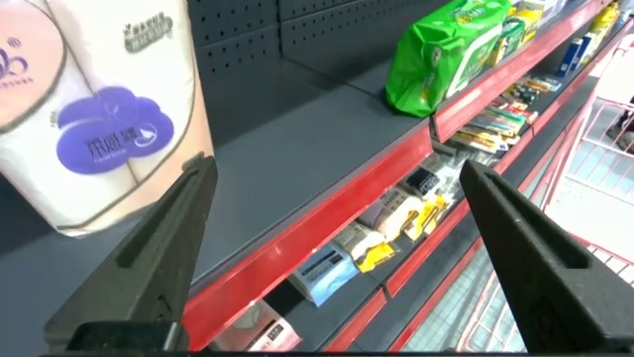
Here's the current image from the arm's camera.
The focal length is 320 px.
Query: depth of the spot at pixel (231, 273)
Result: 10.5 inches.
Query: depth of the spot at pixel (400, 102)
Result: 16.3 inches.
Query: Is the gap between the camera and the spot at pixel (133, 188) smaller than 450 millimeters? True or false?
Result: True.
